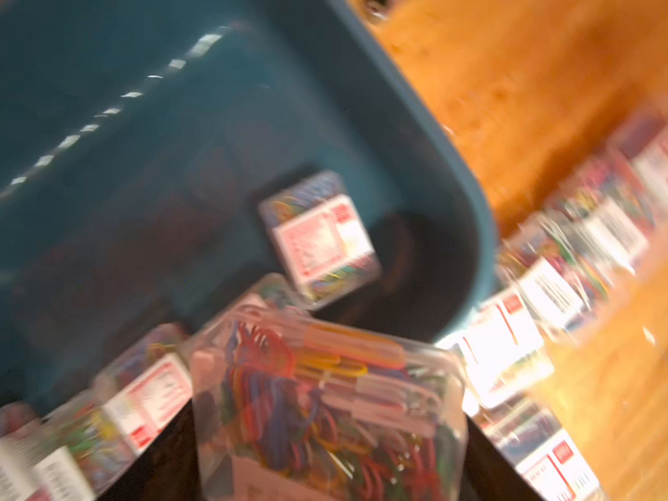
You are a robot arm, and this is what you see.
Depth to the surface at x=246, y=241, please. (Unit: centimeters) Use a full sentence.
The surface at x=246, y=241 is at a depth of 18.8 cm.
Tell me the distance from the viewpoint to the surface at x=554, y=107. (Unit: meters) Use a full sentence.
Looking through the camera, the surface at x=554, y=107 is about 0.207 m away.
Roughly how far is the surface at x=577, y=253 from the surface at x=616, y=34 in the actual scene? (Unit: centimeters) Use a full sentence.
A string stretched from the surface at x=577, y=253 to the surface at x=616, y=34 would measure 16.8 cm.
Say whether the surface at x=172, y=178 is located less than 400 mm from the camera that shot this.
yes
